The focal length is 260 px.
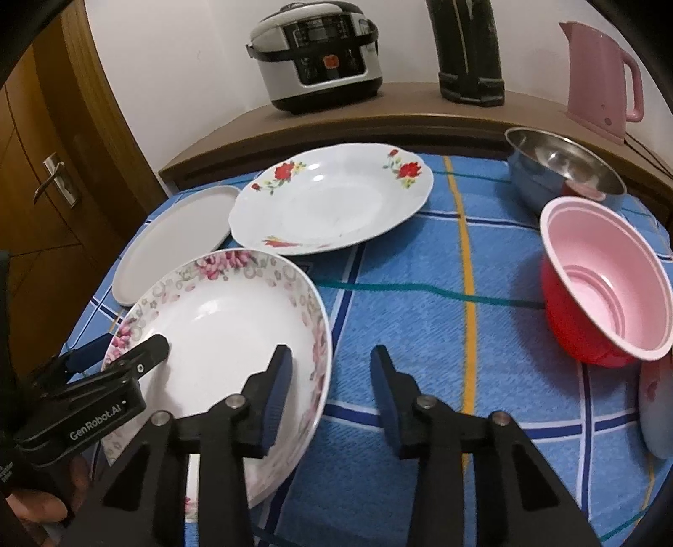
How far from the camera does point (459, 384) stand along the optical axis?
11.0 centimetres

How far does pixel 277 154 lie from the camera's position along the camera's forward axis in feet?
1.152

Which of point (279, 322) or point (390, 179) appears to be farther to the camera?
point (390, 179)

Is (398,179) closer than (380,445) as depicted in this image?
No

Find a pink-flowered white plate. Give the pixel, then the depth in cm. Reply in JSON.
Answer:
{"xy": [227, 320], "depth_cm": 16.5}

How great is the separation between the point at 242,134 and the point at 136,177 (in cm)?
23.5

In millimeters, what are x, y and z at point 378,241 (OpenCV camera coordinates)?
(37, -34, 186)

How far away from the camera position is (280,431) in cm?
11.0

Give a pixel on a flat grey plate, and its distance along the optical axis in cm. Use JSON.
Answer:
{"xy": [177, 236], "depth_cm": 27.7}

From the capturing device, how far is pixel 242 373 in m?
0.138

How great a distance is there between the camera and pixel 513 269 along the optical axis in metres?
0.144

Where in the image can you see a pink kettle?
[602,72]

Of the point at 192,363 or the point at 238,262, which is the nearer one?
the point at 192,363

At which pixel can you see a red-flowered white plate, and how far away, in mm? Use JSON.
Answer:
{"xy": [332, 198], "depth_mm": 233}

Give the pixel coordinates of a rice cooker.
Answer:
[316,55]

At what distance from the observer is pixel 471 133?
0.788 feet

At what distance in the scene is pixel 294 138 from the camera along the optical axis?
319 mm

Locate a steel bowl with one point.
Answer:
(564, 168)

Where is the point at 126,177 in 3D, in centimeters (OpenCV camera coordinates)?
(-38.9, -21.3, 34.8)

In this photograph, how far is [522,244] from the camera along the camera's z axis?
15.3 centimetres

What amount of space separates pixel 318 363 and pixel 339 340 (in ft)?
0.110

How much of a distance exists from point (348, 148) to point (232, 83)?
24.43 inches

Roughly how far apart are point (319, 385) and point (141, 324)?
0.157m
